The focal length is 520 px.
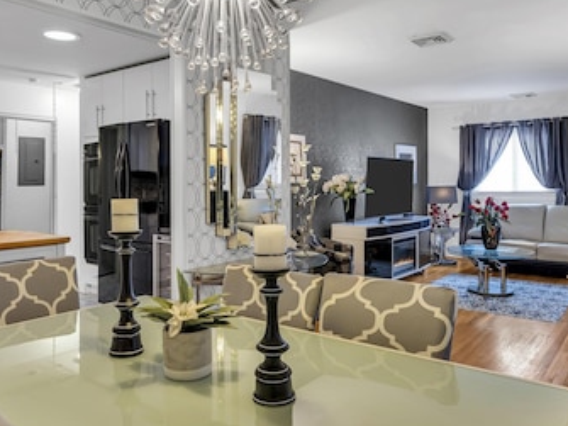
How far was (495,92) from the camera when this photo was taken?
287 inches

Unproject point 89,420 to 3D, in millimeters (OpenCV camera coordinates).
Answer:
(-427, 448, 1141)

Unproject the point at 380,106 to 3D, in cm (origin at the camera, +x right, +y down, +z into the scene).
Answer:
(138, -155, 736)

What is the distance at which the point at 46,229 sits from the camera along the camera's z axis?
576 centimetres

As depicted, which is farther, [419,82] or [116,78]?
[419,82]

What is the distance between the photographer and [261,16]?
1997 millimetres

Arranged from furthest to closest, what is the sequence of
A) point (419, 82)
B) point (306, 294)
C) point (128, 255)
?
point (419, 82) > point (306, 294) > point (128, 255)

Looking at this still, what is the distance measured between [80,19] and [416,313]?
2.35 metres

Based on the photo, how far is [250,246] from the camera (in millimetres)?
3777

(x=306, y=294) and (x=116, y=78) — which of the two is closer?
(x=306, y=294)

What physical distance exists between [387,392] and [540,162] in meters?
7.45

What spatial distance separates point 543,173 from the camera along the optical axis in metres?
7.73

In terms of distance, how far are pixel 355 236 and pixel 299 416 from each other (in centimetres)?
470

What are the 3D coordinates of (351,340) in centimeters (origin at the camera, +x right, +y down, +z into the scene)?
(23, 42, 178)

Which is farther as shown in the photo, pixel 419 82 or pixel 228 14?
pixel 419 82

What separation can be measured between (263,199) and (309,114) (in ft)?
7.26

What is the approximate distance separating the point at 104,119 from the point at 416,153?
5.47m

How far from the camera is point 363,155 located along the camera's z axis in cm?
686

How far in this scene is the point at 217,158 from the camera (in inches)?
137

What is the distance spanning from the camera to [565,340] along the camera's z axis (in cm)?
419

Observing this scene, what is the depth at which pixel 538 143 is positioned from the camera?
7731 millimetres

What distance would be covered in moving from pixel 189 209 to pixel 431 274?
4482 mm

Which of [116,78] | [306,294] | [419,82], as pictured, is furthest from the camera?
[419,82]
